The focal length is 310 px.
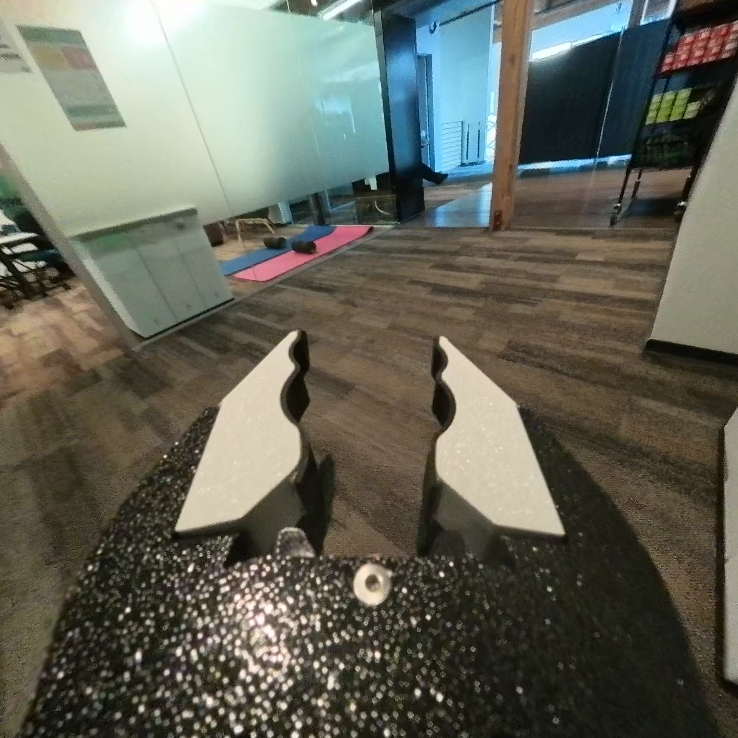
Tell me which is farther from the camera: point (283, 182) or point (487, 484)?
point (283, 182)

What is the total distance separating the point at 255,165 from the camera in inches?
105.16

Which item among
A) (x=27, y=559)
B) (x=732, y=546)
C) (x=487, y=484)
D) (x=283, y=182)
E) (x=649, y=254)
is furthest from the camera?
(x=283, y=182)

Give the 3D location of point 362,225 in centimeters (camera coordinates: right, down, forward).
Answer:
(-9.3, -210.4, 452.5)

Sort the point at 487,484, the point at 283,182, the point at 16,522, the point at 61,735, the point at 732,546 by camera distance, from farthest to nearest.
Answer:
the point at 283,182 > the point at 16,522 > the point at 732,546 > the point at 487,484 > the point at 61,735

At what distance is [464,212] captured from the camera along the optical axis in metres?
4.251

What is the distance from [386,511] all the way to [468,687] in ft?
3.451

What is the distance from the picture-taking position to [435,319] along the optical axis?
6.497ft

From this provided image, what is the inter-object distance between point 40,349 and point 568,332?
398.3 centimetres

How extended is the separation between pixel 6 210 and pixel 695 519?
7015mm

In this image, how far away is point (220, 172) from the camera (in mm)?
2471

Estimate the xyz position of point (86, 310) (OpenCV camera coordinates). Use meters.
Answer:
(-3.057, -0.630, 3.348)

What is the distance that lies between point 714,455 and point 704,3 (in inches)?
122.75

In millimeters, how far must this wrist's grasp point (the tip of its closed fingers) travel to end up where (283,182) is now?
3370

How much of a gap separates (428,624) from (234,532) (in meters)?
0.039

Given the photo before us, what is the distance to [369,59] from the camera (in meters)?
3.269

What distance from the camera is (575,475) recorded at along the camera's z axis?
7.2cm

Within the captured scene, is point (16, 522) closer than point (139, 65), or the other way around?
point (16, 522)

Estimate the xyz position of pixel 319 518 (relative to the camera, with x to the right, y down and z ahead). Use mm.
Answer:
(-164, 493, 1020)

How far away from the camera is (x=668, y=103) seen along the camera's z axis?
2.388 m

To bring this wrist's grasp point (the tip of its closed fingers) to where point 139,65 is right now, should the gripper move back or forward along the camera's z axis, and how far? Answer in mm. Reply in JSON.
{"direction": "forward", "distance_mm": 1803}

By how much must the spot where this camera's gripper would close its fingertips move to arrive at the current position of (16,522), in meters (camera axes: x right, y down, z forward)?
(-1.369, 0.610, 1.050)

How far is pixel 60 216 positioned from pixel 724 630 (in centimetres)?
324.5

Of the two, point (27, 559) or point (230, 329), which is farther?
point (230, 329)

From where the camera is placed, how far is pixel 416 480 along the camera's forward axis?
1.079m

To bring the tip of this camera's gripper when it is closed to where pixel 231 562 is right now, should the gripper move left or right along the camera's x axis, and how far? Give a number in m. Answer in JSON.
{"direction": "left", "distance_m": 0.026}

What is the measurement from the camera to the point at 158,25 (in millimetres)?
1973
